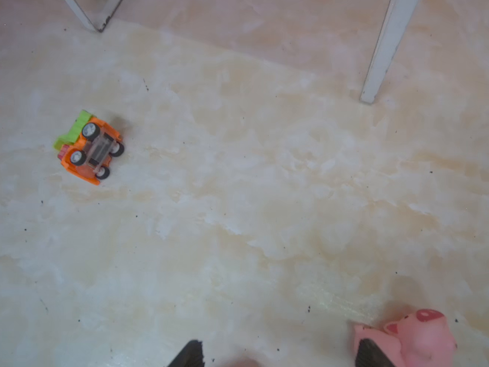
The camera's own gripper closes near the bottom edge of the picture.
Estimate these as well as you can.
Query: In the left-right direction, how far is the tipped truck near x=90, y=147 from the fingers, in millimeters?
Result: left: 148 mm
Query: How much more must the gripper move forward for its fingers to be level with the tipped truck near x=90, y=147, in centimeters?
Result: 13.9 cm
